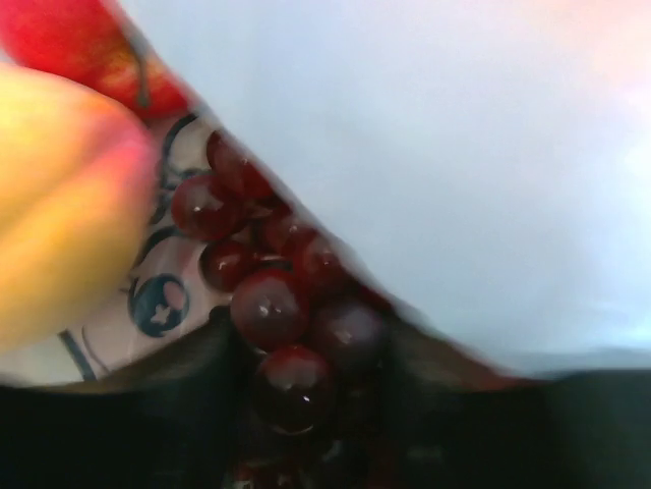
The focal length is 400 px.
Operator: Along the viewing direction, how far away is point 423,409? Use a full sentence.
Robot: As far as I can tell, point 423,409 is 6.6 cm from the camera.
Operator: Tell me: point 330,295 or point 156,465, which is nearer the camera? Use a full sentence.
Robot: Between point 330,295 and point 156,465, the one more in the foreground is point 156,465.
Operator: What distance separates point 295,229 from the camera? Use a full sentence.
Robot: In this image, the depth of point 295,229 is roughly 11.9 cm.
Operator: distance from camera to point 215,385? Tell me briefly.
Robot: The camera depth at point 215,385 is 9.1 cm.
